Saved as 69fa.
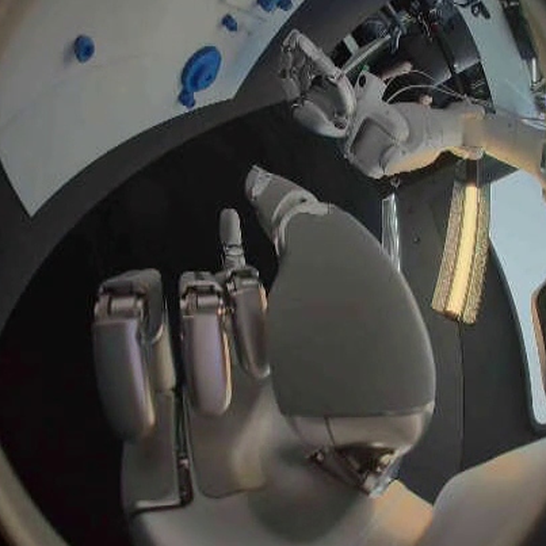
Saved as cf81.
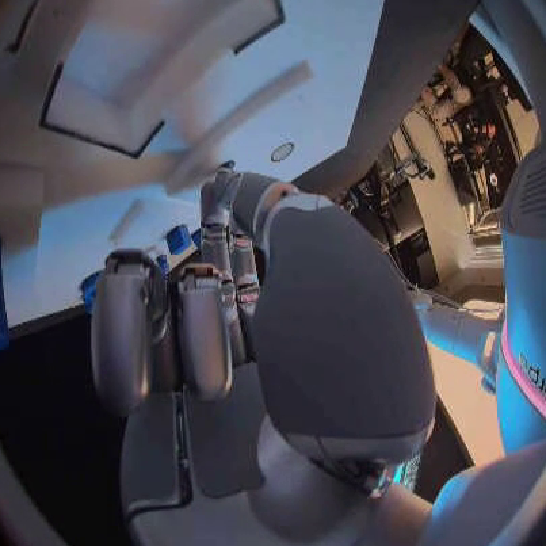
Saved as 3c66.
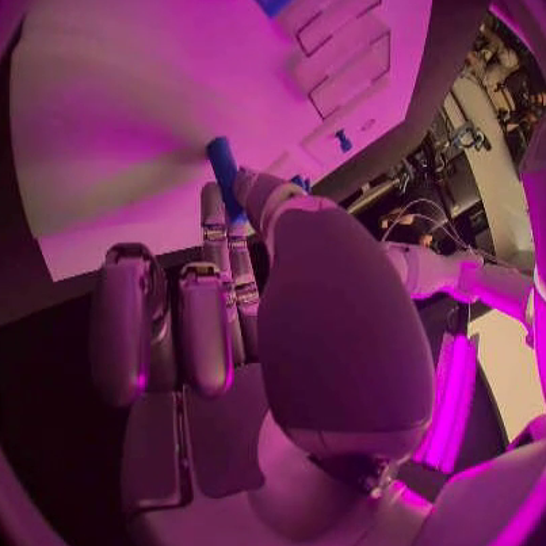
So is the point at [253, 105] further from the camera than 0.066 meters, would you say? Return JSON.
{"value": true}
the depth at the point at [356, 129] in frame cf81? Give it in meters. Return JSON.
{"value_m": 0.178}
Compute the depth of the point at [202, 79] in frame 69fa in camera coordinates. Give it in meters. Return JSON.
{"value_m": 0.170}
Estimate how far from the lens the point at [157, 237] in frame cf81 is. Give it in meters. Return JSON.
{"value_m": 0.159}
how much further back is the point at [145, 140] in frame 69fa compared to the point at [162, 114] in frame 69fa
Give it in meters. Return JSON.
{"value_m": 0.046}
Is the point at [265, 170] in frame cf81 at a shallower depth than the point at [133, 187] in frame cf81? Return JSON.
{"value": false}
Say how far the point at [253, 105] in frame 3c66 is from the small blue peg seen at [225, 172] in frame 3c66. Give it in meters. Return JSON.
{"value_m": 0.045}
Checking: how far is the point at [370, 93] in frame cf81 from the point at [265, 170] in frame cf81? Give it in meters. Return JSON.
{"value_m": 0.120}
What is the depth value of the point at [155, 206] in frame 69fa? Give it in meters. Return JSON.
{"value_m": 0.292}
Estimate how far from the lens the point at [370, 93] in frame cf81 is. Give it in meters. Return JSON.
{"value_m": 0.121}
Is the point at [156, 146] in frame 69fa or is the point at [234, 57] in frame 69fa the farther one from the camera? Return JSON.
{"value": "point at [156, 146] in frame 69fa"}
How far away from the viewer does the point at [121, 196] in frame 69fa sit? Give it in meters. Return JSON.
{"value_m": 0.239}
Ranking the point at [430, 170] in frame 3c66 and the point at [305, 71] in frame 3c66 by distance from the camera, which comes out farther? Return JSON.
{"value": "point at [430, 170] in frame 3c66"}
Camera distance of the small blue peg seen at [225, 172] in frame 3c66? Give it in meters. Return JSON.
{"value_m": 0.112}
